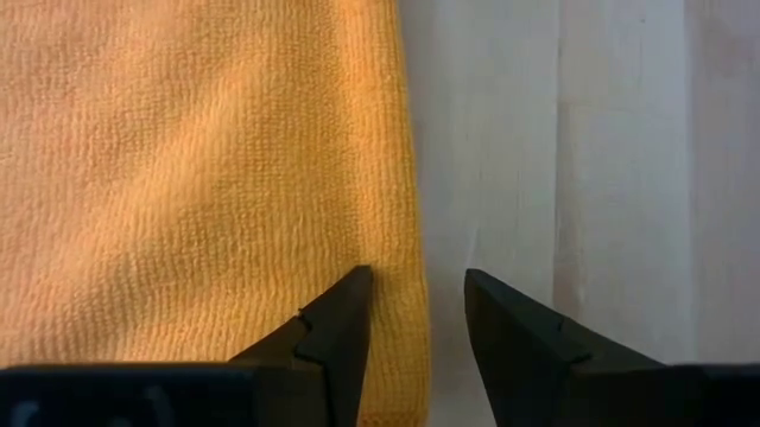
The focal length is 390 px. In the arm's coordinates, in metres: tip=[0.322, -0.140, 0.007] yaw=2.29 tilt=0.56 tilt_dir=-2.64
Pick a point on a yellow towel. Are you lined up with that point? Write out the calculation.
Yellow towel: at (207, 161)
Spot straight below the gripper: (418, 284)
Offset right in the picture ≈ -0.058 m
Offset up in the picture ≈ 0.032 m
Picture right, in the arm's axes = (cos(yaw), sin(yaw)) = (cos(2.29), sin(2.29)) = (-0.659, 0.752)
Picture up, in the arm's axes = (-sin(yaw), cos(yaw)) = (-0.752, -0.659)
Move = offset right * picture right + offset up * picture up = -0.058 * (-0.659, 0.752) + 0.032 * (-0.752, -0.659) = (0.014, -0.065) m
Goal = tip + move = (0.322, -0.140) + (0.014, -0.065) = (0.336, -0.205) m
Length of the move = sqrt(0.014^2 + (-0.065)^2) = 0.066 m
Lined up (within 0.02 m)? 0.066 >= 0.02, so no
